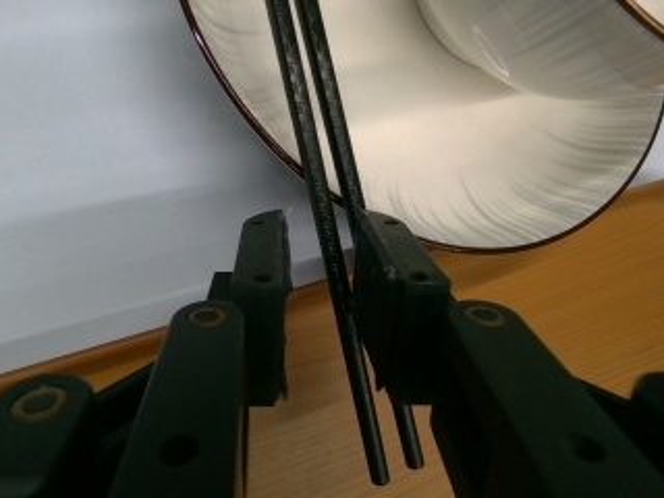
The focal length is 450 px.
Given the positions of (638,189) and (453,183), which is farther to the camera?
(638,189)

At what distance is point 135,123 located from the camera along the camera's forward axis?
124 mm

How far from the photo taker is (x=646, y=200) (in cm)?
20.3

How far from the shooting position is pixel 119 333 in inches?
4.64

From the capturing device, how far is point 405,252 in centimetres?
8.6

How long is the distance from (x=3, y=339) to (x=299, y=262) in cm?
8.3

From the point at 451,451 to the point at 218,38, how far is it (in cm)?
11.1

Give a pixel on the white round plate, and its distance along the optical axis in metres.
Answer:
(432, 177), 0.155 metres

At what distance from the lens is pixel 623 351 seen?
19.1cm

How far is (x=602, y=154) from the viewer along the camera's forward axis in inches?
6.58

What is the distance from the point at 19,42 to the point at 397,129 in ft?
0.38

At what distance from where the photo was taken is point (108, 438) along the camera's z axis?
6.1 cm

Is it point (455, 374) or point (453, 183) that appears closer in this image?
point (455, 374)

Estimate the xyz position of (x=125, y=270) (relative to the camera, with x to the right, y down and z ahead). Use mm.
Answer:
(-57, 6, 120)

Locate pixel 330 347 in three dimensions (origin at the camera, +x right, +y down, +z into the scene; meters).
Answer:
(-0.001, 0.030, 0.138)

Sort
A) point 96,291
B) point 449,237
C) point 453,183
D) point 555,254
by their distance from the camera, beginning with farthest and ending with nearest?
point 555,254 → point 453,183 → point 449,237 → point 96,291

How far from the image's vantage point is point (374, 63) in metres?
0.15

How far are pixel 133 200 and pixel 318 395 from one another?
79 millimetres
